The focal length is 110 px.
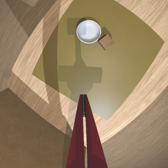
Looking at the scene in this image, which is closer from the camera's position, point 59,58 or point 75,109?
point 59,58

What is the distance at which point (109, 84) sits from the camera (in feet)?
1.36

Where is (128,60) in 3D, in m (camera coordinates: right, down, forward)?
(0.169, -0.089, 0.381)

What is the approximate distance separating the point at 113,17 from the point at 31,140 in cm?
62.4

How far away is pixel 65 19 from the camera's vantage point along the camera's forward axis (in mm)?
348

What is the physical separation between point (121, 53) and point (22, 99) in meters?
0.49

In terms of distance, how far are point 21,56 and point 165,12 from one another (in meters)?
0.67

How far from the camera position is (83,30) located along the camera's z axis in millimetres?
355

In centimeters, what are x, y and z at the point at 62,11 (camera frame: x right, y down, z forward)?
(-7.9, -27.6, 33.9)

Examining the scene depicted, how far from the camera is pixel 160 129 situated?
57.46 inches

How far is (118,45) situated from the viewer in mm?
367

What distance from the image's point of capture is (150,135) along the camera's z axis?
1505 mm

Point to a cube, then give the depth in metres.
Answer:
[106, 42], 0.332 metres

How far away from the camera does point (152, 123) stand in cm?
142.3

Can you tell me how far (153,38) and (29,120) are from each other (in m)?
0.69

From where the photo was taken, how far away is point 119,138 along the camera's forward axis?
60.71 inches

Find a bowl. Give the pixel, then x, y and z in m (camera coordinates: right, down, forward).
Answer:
[88, 31], at (0.019, -0.187, 0.355)

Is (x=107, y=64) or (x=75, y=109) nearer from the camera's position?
(x=107, y=64)
